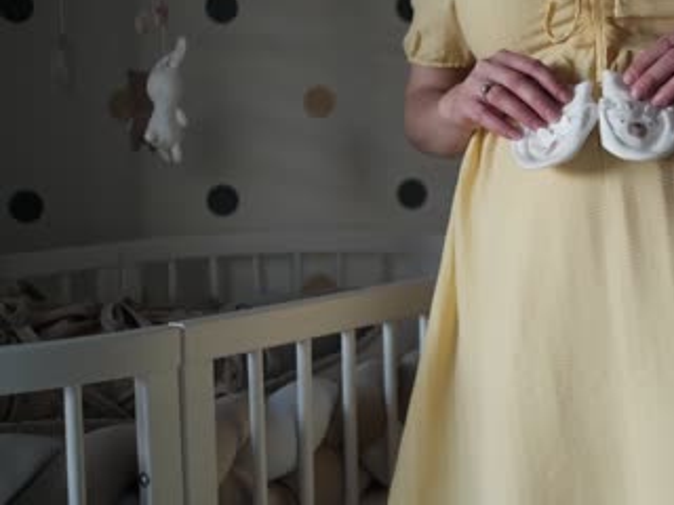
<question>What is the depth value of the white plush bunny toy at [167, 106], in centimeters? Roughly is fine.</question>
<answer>About 207 cm.</answer>
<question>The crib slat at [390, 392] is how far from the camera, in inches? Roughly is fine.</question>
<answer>About 65 in.</answer>
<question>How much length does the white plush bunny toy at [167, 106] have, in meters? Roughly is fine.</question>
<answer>About 0.18 m.</answer>
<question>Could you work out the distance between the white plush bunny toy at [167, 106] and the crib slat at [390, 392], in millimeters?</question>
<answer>About 665 mm.</answer>
